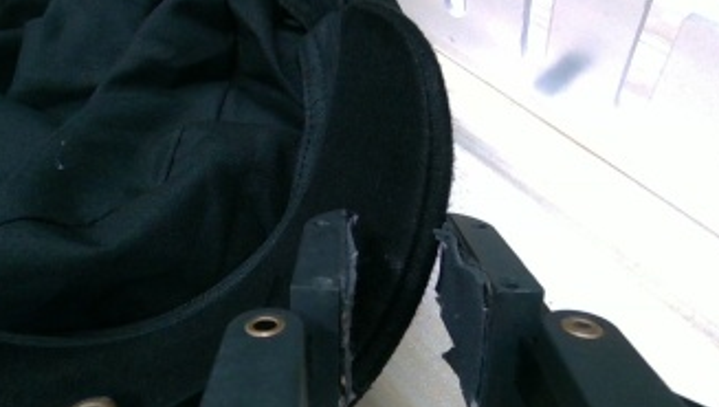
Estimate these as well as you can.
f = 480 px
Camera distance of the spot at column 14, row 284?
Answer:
about 15.2 centimeters
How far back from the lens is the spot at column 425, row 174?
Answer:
about 11.7 centimeters
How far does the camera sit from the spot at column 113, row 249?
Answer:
about 15.4 centimeters
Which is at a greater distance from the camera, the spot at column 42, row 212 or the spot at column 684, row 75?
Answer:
the spot at column 42, row 212
